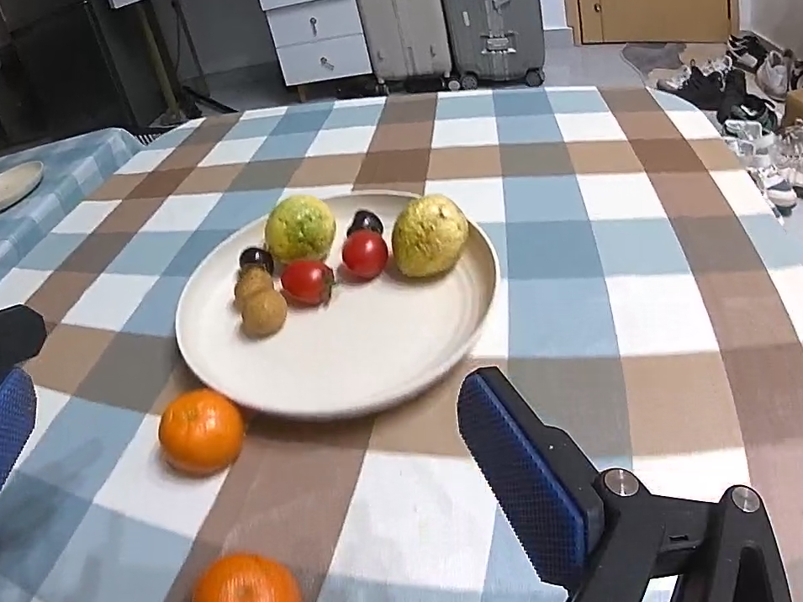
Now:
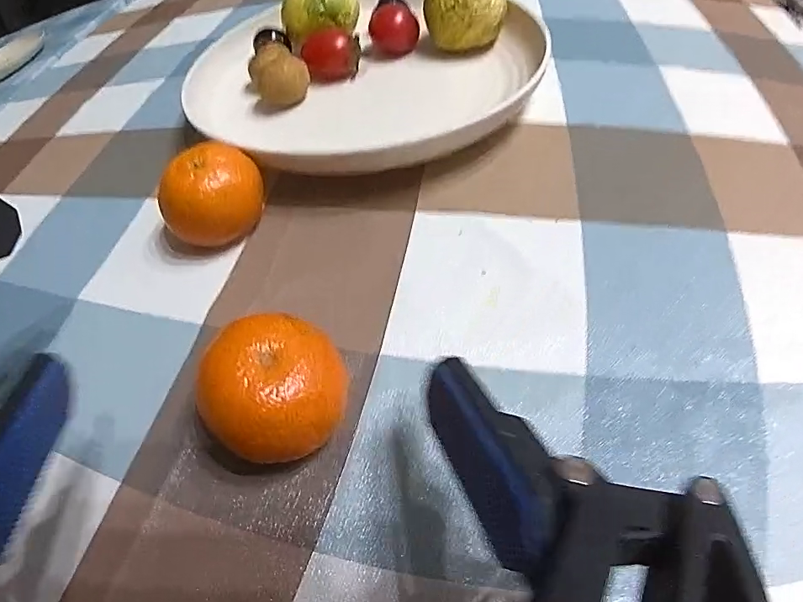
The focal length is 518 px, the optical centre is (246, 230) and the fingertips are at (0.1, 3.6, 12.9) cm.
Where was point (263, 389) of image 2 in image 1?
out of view
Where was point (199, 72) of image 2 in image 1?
[190, 293]
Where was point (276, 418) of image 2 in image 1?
out of view
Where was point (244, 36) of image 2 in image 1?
[231, 249]
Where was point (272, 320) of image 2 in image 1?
[246, 561]
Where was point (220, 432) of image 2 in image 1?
out of view
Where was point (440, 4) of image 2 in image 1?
[406, 239]
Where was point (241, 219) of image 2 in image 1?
[225, 455]
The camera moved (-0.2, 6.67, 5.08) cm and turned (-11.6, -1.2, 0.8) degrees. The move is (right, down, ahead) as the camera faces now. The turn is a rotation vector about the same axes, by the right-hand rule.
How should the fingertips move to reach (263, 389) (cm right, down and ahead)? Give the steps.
Same point in image 1: out of view, so can't triangulate
Estimated depth: about 12.7 cm
Right of the camera = (x - centre x) * depth / focal length = (263 - 246) * 12.7 / 518 = 0.4 cm
Down from the camera = (y - centre y) * depth / focal length = (389 - 230) * 12.7 / 518 = 3.9 cm
From the fingertips = (right, down, depth) - fingertips = (0.4, 3.9, 12.7) - (0.1, 3.6, 12.9) = (0.3, 0.3, -0.2) cm
Is that point where the fingertips would close? yes
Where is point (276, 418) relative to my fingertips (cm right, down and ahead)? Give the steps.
Same point in image 1: out of view, so can't triangulate
Estimated depth: about 12.4 cm
Right of the camera: about 0.7 cm
Down from the camera: about 4.7 cm
From the fingertips = (right, down, depth) - fingertips = (0.7, 4.7, 12.4) - (0.1, 3.6, 12.9) = (0.6, 1.1, -0.5) cm
Is that point where the fingertips would close? yes
